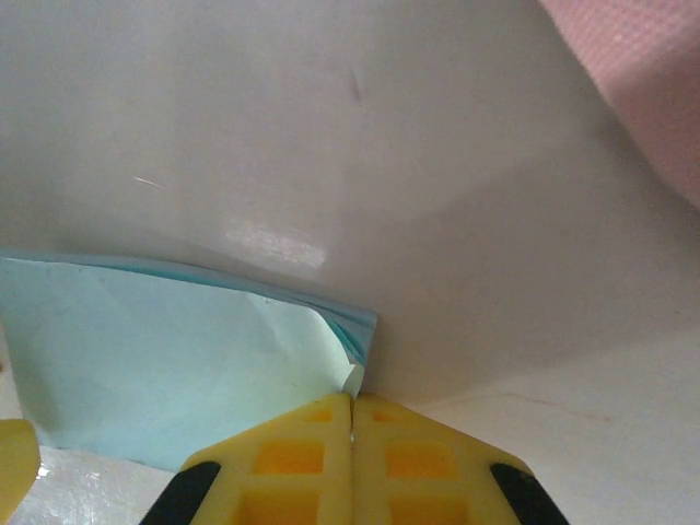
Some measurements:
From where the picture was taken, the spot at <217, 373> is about 4 in away.
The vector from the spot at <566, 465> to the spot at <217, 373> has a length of 3 in.
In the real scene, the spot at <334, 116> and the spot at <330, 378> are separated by 2 in, point to point.
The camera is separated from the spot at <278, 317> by 3 in.
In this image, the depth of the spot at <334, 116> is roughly 3 in.
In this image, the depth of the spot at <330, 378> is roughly 4 in.
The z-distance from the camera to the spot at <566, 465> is 3 in.
